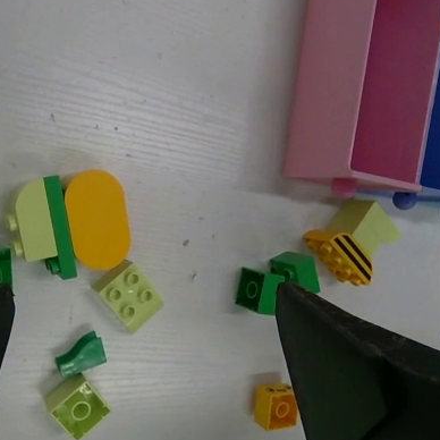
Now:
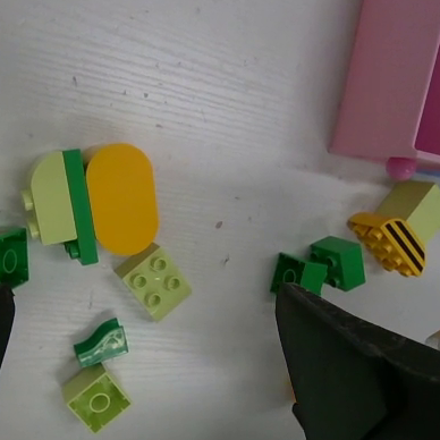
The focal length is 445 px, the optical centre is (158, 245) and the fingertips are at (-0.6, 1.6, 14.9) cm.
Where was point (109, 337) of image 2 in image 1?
[88, 348]
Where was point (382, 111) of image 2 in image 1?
[323, 139]
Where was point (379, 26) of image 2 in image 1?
[315, 67]
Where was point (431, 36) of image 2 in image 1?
[355, 75]
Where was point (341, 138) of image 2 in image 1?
[291, 164]
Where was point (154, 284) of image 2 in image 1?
[128, 297]
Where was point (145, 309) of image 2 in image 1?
[121, 320]
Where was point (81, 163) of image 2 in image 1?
[60, 188]
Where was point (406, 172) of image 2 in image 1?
[348, 191]
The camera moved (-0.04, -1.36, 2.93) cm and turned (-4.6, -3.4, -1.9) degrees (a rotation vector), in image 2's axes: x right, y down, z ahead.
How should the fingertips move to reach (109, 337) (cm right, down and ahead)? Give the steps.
Match in image 1: (88, 348)
Lens distortion: small
Corrected for the turn = (88, 348) rotated by (4.6, 3.4, 1.9) degrees = (113, 308)
Parallax in y = 308 - 337 = -29 px
Pixels from centre = 308 - 245 = 63 px
Depth = (focal length * move down - pixels from centre * move ahead) / parallax = (445 * (-1.36) - 63 * 2.93) / (-29) = (-605.2 - 184.59) / (-29) = -789.79 / (-29) = 27.2 cm
Right of the camera = (x - centre x) * depth / focal length = (109 - 158) * 27.2 / 445 = -3.0 cm
Down from the camera = (y - centre y) * depth / focal length = (337 - 245) * 27.2 / 445 = 5.6 cm
From the fingertips = (right, down, depth) - fingertips = (-3.0, 5.6, 27.2) - (-0.6, 1.6, 14.9) = (-2.4, 4.0, 12.3) cm
Between the fingers? no
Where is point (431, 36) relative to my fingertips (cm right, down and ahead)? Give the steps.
Match in image 1: (355, 75)
Lens distortion: small
Corrected for the turn = (355, 75) rotated by (4.6, 3.4, 1.9) degrees = (402, 34)
Parallax in x = 402 - 431 = -29 px
Pixels from centre = 402 - 158 = 244 px
Depth = (focal length * move right - pixels from centre * move ahead) / parallax = (445 * (-0.04) - 244 * 2.93) / (-29) = (-17.8 - 714.92) / (-29) = -732.72 / (-29) = 25.3 cm
Right of the camera ≈ 15.7 cm
Down from the camera ≈ -12.0 cm
From the fingertips = (right, down, depth) - fingertips = (15.7, -12.0, 25.3) - (-0.6, 1.6, 14.9) = (16.3, -13.6, 10.4) cm
Between the fingers? no
